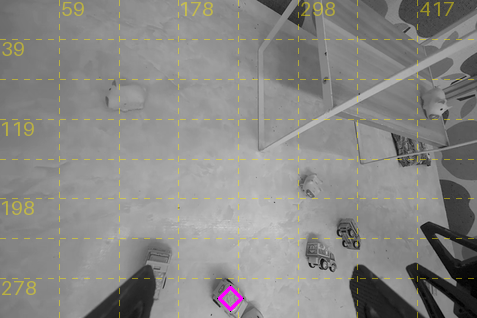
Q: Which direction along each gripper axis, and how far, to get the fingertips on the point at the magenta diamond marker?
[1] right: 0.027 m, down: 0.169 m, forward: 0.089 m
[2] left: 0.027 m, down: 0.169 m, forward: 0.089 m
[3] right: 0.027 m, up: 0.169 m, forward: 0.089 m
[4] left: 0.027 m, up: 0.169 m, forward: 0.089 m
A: 2
